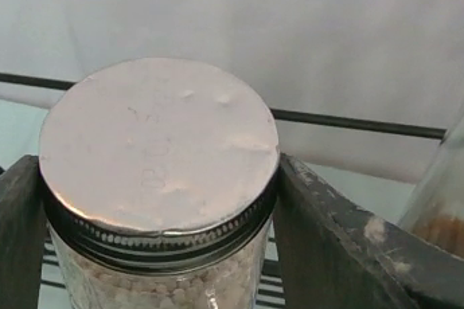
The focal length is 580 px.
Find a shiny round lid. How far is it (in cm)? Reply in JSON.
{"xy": [158, 155], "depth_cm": 13.1}
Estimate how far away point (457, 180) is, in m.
0.22
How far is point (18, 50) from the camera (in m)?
0.54
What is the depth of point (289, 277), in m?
0.12
